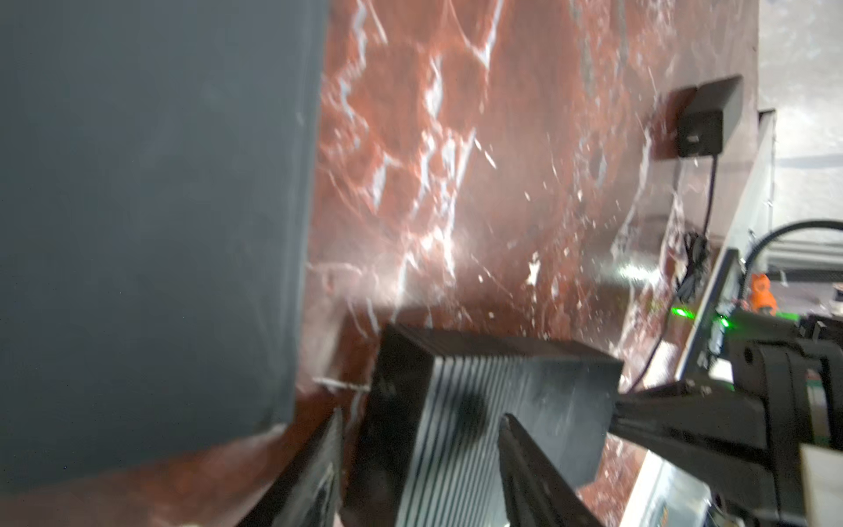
1. Tool tip moves 0.03 metres along its heading. Still short of the ribbed box seen at (525,379) afterwards?
No.
2. how far r the fingers from the flat dark grey box seen at (136,229)
(Unit: meters)
~0.085 metres.
3. left or right of the gripper, the ribbed box seen at (525,379)?
Right.
4. Need the vertical delta between the gripper's pointing axis and the ribbed box seen at (525,379) in tool coordinates. (Unit: meters)
Up: 0.003 metres.
